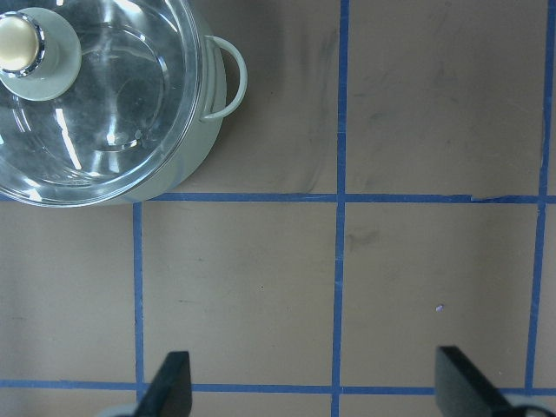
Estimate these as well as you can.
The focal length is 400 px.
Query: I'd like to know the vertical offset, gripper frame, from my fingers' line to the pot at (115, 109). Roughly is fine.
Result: Up: 13cm
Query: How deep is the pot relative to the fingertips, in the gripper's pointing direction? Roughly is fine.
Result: 20cm
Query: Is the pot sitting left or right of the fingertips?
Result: Left
